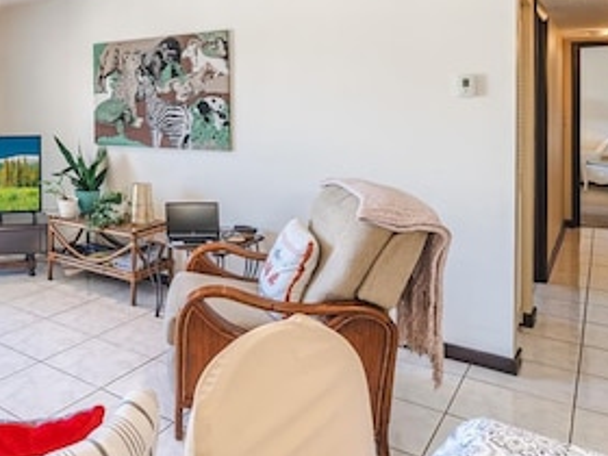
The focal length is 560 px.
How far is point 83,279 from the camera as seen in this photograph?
14.8 ft

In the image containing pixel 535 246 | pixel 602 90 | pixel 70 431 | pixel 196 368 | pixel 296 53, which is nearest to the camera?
pixel 70 431

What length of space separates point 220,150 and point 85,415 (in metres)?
3.09

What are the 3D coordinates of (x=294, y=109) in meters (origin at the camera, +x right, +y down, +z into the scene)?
(-0.08, -0.81, 3.66)

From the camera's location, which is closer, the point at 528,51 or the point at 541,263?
the point at 528,51

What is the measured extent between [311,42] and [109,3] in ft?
6.43

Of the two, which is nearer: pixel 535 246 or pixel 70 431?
pixel 70 431

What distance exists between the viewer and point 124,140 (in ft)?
14.5

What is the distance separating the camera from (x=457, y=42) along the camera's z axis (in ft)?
10.1

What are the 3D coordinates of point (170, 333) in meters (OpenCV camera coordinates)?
(-0.60, 0.44, 2.45)

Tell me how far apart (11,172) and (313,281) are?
3.30 metres

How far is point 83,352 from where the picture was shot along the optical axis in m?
3.17

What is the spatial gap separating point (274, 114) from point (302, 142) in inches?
11.3

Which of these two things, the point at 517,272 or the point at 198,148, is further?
the point at 198,148

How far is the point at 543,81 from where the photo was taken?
4.15 m

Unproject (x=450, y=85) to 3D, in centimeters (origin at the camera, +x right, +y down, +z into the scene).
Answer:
(79, -81, 314)

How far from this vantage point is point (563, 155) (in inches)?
242

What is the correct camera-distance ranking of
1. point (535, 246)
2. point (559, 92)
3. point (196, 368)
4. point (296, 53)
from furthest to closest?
point (559, 92) → point (535, 246) → point (296, 53) → point (196, 368)

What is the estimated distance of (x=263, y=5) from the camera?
3.63 metres

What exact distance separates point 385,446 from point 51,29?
4394 millimetres

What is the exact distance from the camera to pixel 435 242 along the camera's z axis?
7.91 feet

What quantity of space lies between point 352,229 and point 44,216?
3.52 metres

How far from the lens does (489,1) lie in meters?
2.98
